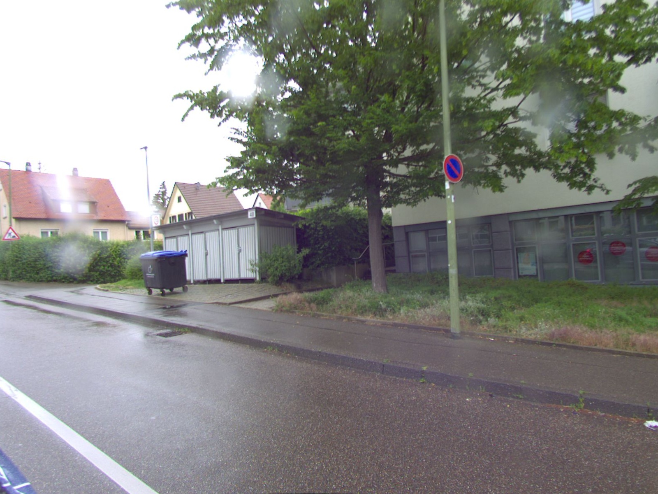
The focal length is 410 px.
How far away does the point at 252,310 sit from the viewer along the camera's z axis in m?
9.16

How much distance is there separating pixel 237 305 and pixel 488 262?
7.32 metres

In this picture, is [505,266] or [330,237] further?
[330,237]

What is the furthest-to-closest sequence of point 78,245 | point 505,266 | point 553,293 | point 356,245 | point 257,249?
point 78,245, point 356,245, point 257,249, point 505,266, point 553,293

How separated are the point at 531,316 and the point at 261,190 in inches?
313

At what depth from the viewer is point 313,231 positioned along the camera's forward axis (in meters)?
13.8

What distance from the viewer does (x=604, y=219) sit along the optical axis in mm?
10393

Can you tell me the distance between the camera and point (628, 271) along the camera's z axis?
1016 centimetres

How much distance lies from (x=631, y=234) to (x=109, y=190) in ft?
159

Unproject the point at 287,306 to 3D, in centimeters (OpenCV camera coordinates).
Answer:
(-89, 124, 872)

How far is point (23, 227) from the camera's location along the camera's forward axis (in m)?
36.6

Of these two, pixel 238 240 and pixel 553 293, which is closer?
pixel 553 293

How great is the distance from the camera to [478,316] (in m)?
6.81

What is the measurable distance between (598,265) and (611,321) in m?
5.22

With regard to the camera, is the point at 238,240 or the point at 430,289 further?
the point at 238,240

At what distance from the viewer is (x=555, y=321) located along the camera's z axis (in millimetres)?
6425

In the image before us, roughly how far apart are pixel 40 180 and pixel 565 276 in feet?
155

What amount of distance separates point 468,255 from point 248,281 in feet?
24.9

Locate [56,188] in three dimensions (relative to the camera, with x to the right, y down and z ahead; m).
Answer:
(-28.22, -5.85, 41.44)

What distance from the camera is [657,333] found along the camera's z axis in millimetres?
5487

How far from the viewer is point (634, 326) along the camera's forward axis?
234 inches

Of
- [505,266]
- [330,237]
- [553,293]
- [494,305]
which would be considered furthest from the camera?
[330,237]

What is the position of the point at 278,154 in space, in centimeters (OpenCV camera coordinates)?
(-106, -187, 854)
